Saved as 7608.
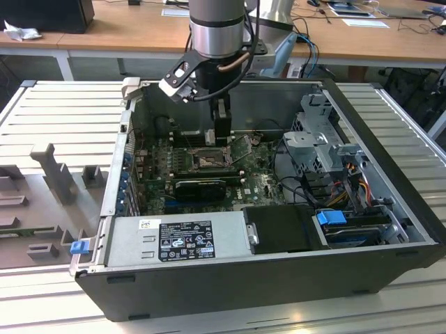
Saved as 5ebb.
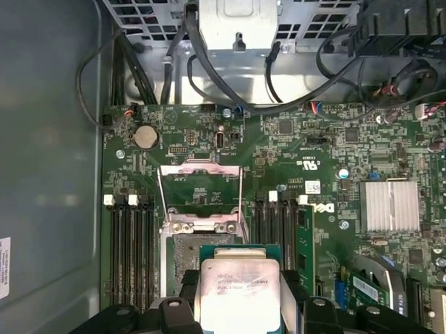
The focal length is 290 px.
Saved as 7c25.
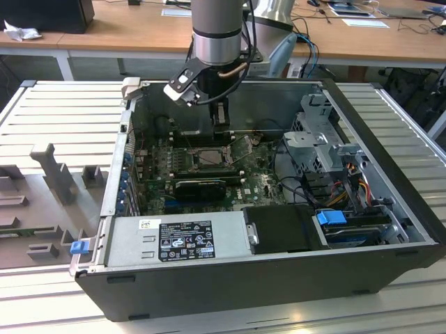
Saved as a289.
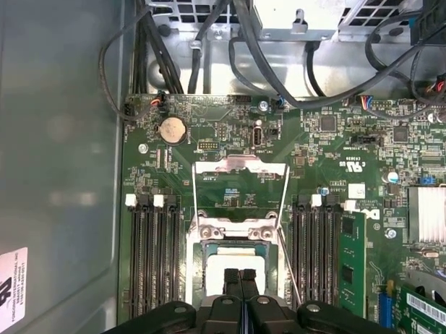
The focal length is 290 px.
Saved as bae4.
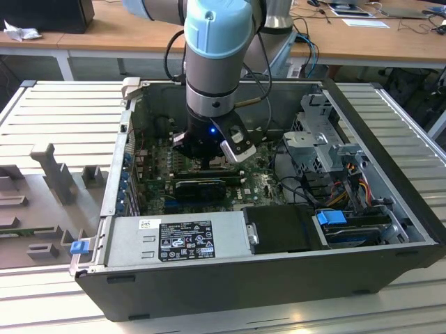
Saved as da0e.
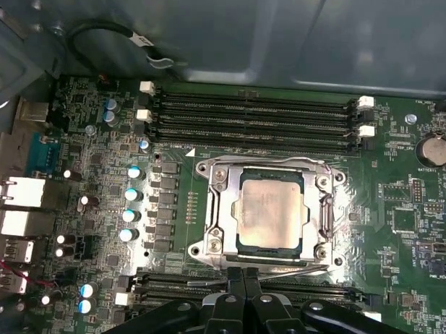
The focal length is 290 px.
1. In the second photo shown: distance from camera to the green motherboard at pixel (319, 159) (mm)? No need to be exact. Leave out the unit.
251
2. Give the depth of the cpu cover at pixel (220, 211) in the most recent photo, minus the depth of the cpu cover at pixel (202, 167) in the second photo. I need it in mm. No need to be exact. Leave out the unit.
-63
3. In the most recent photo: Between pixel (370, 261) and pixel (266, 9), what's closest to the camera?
pixel (266, 9)
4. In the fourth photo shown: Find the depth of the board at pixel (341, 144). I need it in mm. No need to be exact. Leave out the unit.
226
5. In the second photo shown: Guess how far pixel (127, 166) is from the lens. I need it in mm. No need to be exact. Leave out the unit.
253
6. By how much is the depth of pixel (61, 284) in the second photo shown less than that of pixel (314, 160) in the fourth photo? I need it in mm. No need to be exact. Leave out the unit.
33
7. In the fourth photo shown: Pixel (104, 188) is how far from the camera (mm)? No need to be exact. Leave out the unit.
200
